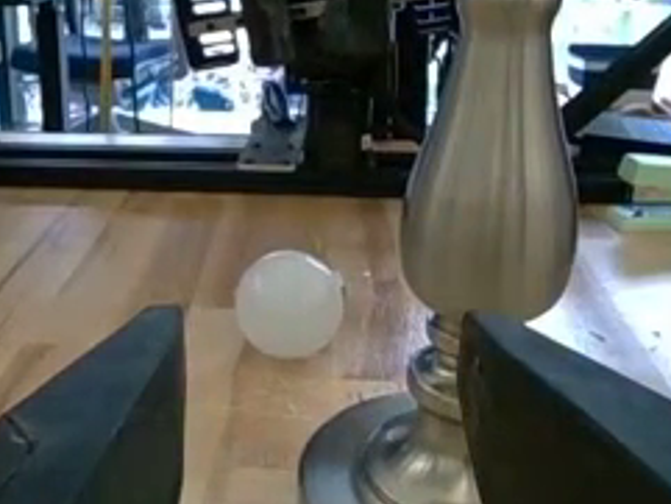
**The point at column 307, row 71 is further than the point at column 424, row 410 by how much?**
Something like 25.9 cm.

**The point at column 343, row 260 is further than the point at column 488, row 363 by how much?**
Something like 53.8 cm.

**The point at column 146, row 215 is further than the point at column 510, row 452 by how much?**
Something like 60.5 cm.

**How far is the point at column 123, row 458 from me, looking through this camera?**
7.3 cm.

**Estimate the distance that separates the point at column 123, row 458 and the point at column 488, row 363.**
Around 4.2 cm, point to point.

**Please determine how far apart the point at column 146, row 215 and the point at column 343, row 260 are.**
Roughly 16.9 cm in a straight line.

